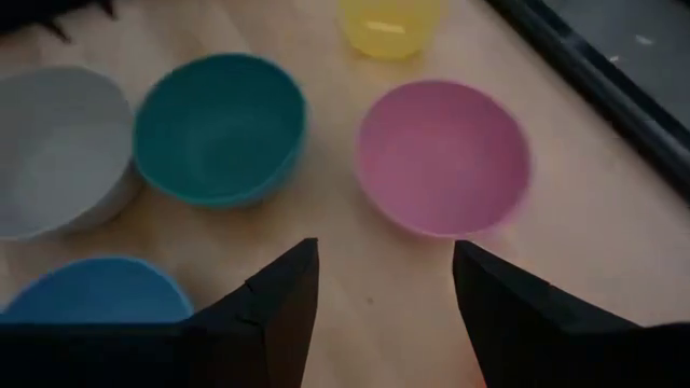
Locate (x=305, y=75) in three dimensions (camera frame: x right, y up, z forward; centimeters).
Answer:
(-5.0, 14.1, 41.2)

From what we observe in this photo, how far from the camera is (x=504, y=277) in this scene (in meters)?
0.08

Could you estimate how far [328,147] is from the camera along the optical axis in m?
0.38

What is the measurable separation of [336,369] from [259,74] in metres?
0.27

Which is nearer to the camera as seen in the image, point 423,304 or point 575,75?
point 423,304

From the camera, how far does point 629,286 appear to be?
0.32m

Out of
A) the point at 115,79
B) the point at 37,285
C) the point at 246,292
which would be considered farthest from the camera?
the point at 115,79

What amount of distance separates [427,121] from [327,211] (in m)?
0.13

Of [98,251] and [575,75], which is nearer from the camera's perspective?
[98,251]

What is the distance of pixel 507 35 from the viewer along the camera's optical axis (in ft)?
1.46

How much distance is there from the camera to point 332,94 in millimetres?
402

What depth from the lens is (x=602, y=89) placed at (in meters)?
0.39

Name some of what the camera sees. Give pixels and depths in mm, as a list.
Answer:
- pink bowl (442,156): 361 mm

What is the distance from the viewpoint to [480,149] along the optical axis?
342 millimetres

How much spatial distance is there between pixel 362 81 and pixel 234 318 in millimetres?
384

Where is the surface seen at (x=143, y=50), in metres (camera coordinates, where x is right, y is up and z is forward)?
(-0.249, 0.178, 0.423)

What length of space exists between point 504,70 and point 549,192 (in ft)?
0.53

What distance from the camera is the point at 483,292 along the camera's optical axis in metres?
0.08
